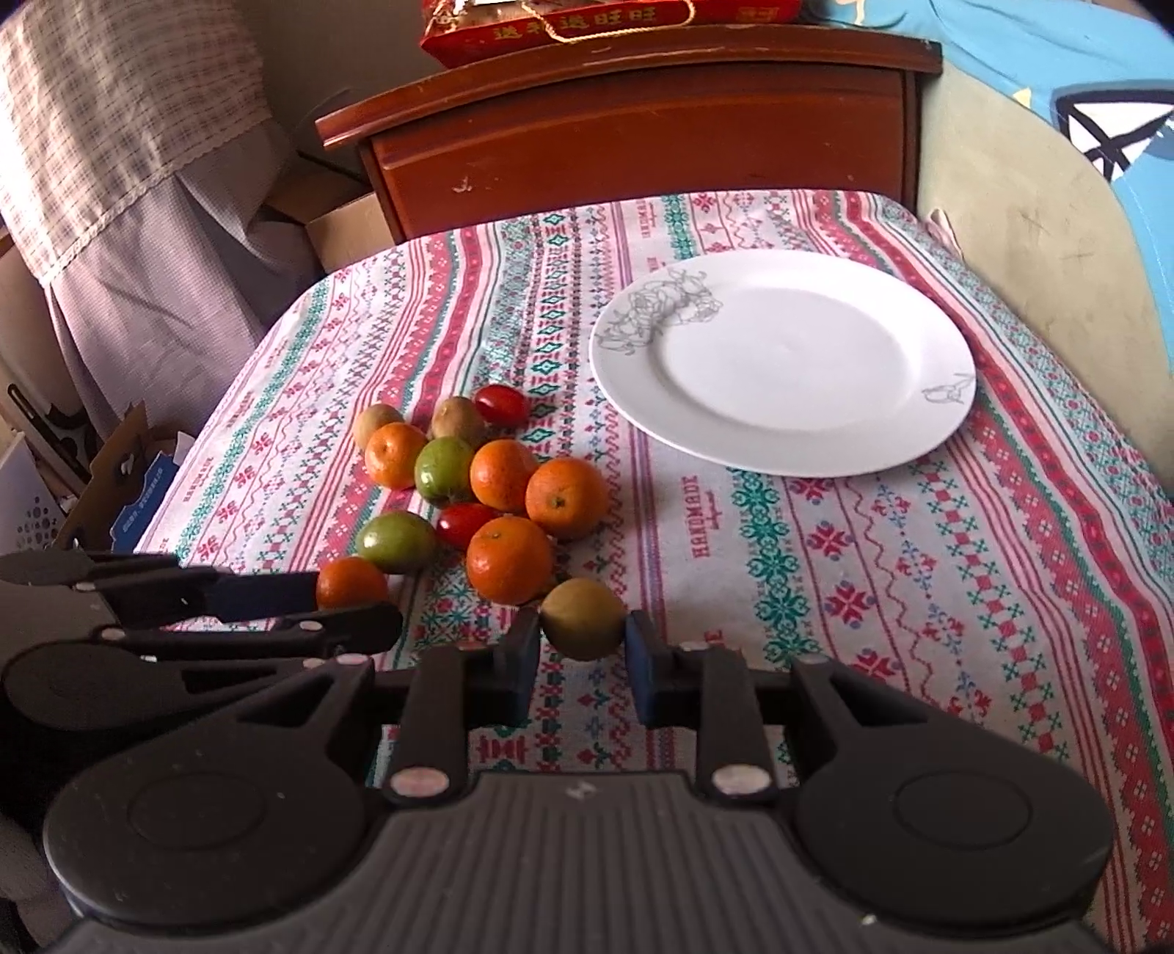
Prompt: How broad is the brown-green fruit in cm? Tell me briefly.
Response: Approximately 2.3 centimeters.

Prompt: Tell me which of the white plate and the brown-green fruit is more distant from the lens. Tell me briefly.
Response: The white plate.

